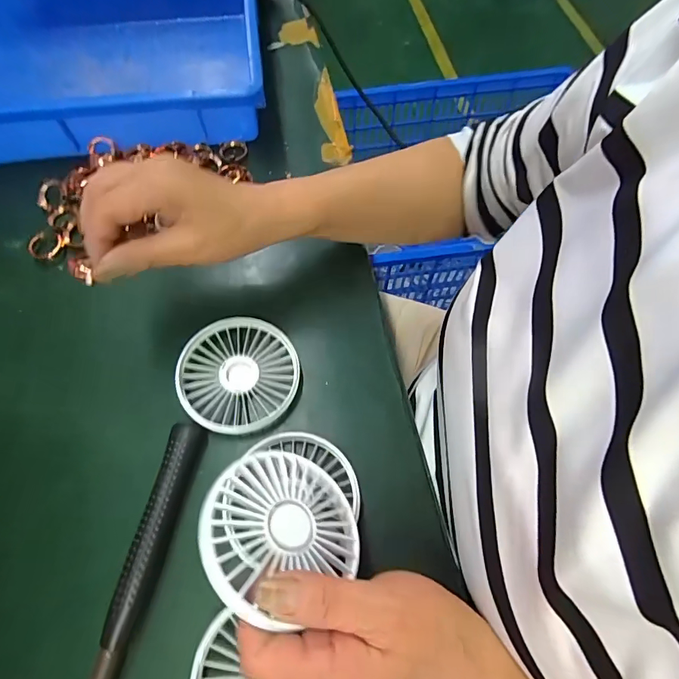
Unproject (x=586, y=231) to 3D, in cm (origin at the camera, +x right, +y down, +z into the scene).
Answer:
(11.8, -5.2, 20.5)

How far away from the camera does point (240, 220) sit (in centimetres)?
27.9

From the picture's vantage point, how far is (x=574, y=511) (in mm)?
173

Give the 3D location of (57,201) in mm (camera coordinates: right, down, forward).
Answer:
(-261, -128, 398)

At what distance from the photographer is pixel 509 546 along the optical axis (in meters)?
0.208

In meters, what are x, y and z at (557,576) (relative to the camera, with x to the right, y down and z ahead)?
(0.089, 0.097, 0.175)

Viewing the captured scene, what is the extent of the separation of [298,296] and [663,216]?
0.283 m

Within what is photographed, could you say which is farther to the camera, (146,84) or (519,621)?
(146,84)

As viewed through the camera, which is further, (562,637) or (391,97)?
(391,97)

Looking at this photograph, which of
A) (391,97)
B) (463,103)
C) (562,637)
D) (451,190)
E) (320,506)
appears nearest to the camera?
(562,637)

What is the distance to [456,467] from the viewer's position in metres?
0.250

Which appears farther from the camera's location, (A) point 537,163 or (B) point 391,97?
(B) point 391,97

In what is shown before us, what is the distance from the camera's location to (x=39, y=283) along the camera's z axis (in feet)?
1.215

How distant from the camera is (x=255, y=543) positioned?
0.212 metres

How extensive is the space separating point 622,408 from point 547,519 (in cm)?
5.7

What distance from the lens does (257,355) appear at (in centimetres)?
33.1

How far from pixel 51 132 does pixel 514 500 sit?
18.60 inches

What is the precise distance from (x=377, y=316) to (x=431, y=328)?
0.219 m

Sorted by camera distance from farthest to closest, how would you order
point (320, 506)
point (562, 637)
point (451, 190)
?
point (451, 190)
point (320, 506)
point (562, 637)

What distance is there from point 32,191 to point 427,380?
40.8 centimetres

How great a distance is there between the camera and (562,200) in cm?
22.1

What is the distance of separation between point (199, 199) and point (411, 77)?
188.4 cm

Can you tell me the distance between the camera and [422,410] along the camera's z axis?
14.03 inches
